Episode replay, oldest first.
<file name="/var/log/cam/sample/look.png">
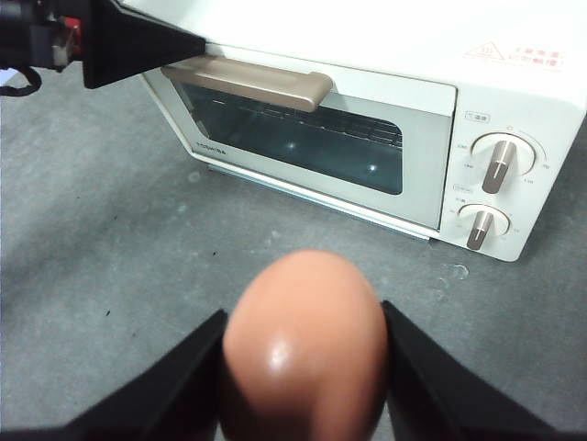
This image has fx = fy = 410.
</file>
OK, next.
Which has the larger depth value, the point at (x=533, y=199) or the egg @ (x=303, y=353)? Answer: point at (x=533, y=199)
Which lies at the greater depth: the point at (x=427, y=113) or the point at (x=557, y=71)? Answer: point at (x=427, y=113)
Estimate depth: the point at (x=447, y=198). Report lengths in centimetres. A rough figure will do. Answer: 32
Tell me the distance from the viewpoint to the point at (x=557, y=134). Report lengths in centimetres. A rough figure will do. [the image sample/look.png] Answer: 23
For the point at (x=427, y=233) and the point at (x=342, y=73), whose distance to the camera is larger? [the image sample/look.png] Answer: point at (x=427, y=233)
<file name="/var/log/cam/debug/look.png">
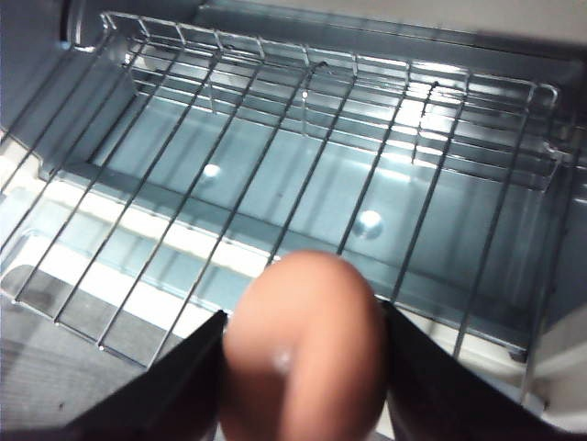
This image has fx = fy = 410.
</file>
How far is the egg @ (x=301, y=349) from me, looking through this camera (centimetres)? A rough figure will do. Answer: 9
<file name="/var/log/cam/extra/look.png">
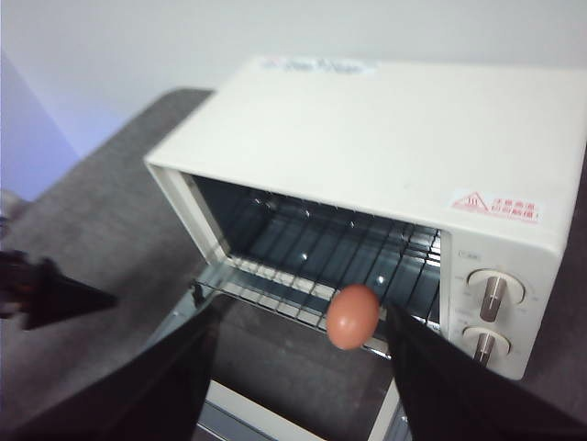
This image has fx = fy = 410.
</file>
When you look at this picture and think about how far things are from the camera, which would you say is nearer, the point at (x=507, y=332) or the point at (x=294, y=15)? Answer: point at (x=507, y=332)
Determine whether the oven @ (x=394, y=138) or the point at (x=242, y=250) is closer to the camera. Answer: oven @ (x=394, y=138)
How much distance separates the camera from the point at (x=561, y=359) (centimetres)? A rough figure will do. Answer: 39
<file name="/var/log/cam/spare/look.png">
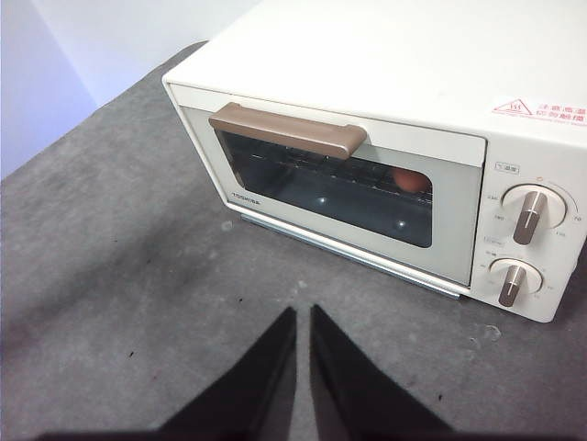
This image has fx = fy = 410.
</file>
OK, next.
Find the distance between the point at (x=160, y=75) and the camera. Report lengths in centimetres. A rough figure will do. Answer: 88
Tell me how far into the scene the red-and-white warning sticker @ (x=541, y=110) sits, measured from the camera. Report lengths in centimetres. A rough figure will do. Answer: 24
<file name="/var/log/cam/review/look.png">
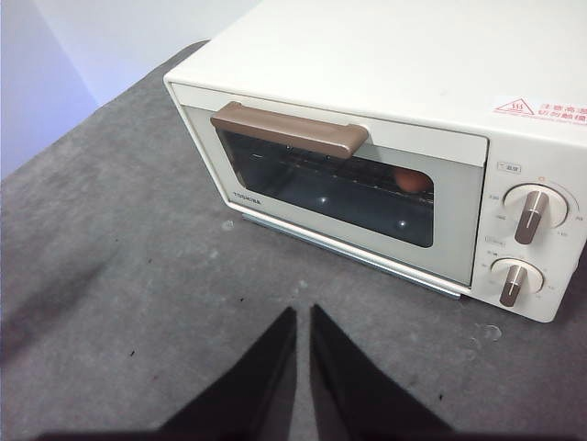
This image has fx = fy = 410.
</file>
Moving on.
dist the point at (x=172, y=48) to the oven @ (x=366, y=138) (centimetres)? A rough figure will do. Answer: 90
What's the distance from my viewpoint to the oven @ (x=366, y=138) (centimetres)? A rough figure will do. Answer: 30
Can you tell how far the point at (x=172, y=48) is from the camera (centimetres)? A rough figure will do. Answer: 103
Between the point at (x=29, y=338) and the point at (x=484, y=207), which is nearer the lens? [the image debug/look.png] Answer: point at (x=484, y=207)
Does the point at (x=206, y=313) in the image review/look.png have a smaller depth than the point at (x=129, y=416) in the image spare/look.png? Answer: no
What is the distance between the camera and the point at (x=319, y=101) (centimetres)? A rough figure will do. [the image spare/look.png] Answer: 30
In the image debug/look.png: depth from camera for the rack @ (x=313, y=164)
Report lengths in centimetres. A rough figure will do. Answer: 23
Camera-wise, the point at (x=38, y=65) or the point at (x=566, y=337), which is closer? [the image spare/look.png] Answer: point at (x=566, y=337)
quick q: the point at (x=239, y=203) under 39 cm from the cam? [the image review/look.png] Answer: no
